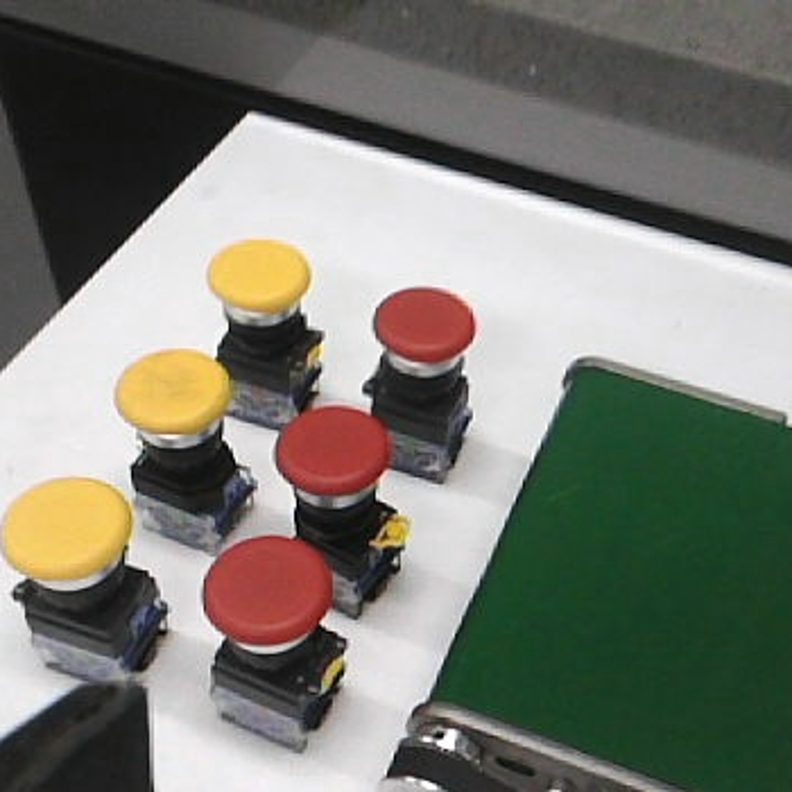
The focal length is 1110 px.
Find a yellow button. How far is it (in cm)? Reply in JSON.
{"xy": [66, 530], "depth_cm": 33.4}
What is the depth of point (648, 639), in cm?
33.5
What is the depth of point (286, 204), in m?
0.557
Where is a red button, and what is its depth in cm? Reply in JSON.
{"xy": [268, 589], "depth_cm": 32.7}
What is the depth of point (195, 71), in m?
0.615
